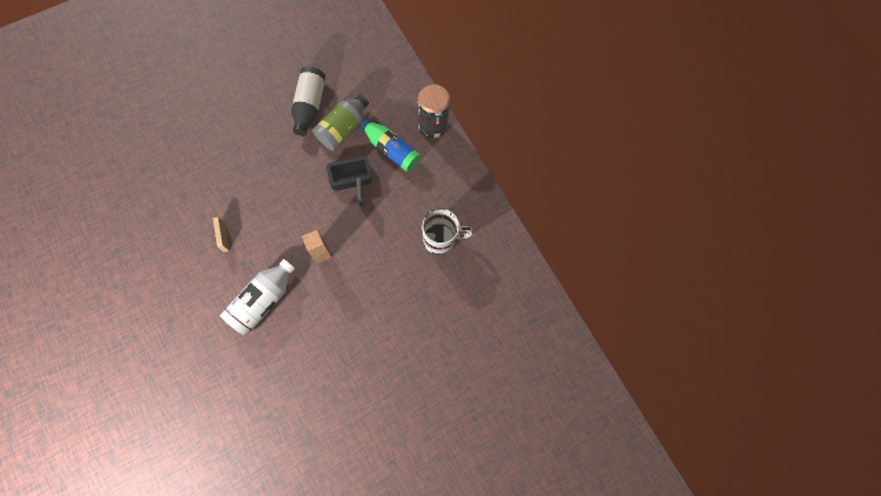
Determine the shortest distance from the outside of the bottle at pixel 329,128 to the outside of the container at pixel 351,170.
3 centimeters
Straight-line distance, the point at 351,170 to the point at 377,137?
9 centimeters
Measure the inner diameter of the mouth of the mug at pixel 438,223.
7 centimeters
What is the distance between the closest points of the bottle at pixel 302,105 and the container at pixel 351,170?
9 centimeters
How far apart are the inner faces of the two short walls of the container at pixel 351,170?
7 centimeters
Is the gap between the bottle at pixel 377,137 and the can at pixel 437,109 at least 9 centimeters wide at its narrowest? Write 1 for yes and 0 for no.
0
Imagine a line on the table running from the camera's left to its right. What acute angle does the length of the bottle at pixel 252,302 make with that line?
52°
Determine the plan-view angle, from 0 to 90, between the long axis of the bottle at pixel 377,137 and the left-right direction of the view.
40°
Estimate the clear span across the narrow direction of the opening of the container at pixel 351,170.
4 centimeters
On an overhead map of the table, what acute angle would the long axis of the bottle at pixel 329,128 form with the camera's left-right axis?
51°
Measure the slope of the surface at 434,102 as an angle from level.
2°
